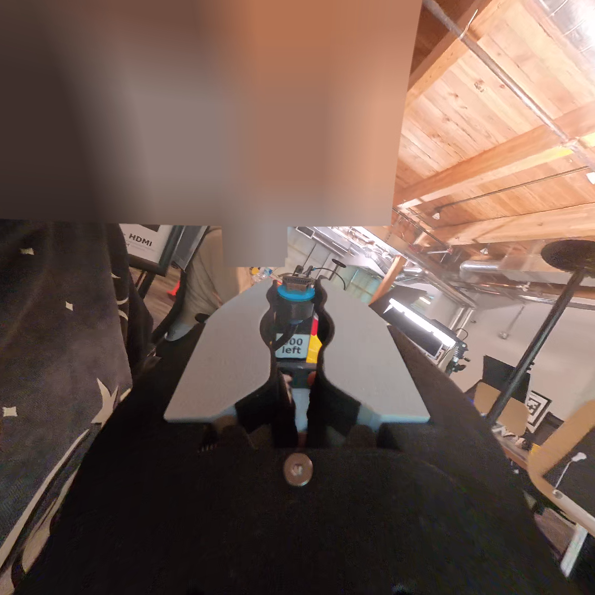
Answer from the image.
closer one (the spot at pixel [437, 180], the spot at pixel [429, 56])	The spot at pixel [429, 56].
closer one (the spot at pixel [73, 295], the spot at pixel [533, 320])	The spot at pixel [73, 295].
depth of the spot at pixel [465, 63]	7.4 feet.
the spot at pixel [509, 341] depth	15.5 feet.
